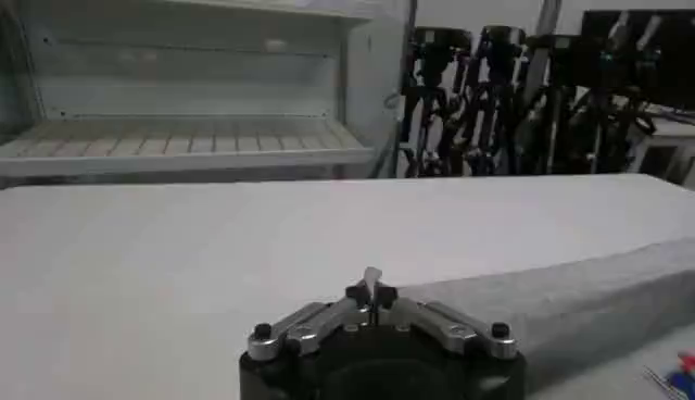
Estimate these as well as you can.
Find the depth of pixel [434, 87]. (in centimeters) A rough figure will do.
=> Looks like 114 centimeters.
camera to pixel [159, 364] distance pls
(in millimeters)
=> Somewhere near 272 millimeters.
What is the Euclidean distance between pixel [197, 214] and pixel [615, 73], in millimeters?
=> My estimate is 1607 millimeters.
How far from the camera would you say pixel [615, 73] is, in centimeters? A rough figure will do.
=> I'd say 137 centimeters.
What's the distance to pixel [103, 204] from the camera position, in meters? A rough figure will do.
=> Close to 0.49 meters.
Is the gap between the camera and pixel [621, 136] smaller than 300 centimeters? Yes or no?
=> Yes.
